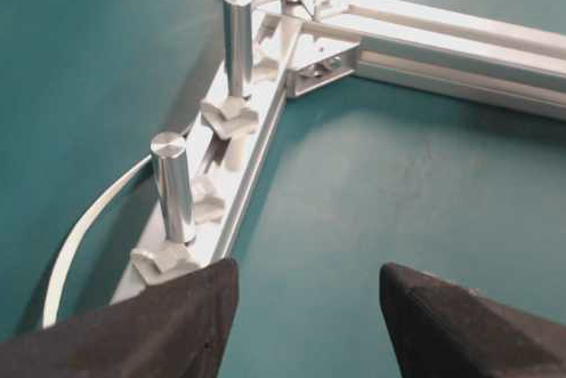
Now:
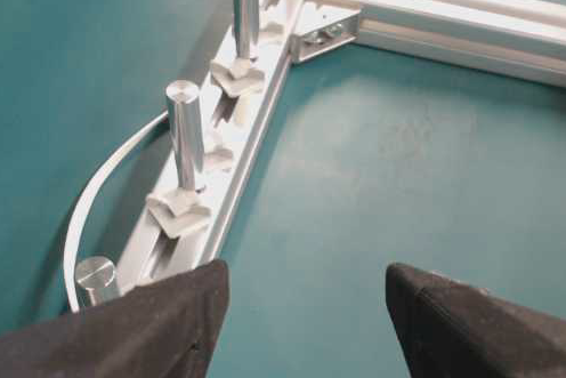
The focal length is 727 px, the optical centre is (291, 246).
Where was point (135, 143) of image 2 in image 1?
[117, 190]
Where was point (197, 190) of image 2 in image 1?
[186, 242]
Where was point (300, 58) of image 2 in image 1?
[297, 93]
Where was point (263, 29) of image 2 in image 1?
[256, 65]
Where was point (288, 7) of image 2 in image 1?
[283, 40]
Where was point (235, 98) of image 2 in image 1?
[227, 140]
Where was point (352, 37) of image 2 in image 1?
[350, 69]
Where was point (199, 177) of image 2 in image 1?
[187, 229]
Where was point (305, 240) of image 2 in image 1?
[301, 291]
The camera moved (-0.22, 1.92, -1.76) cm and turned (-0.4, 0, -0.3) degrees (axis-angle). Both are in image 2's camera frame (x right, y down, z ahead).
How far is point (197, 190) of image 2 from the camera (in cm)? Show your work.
In image 1: (186, 242)
Lens distortion: small
Without the rotation = (186, 242) rotated by (0.4, 0, 0.3) degrees = (186, 236)
Shift in y = 236 − 190 = 46 px
Pixels from centre = 236 − 246 = -10 px
Depth = (focal length × move down − pixels from centre × move ahead) ÷ shift = (727 × 1.92 − (-10) × (-1.76)) ÷ 46 = (1395.84 − 17.6) ÷ 46 = 1378.24 ÷ 46 = 30.0 cm
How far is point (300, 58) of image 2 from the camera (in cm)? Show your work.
In image 1: (297, 93)
Lens distortion: small
Without the rotation = (297, 93) rotated by (0.4, 0, 0.3) degrees = (298, 88)
Shift in y = 88 − 58 = 30 px
Pixels from centre = 88 − 246 = -158 px
Depth = (focal length × move down − pixels from centre × move ahead) ÷ shift = (727 × 1.92 − (-158) × (-1.76)) ÷ 30 = (1395.84 − 278.08) ÷ 30 = 1117.76 ÷ 30 = 37.3 cm
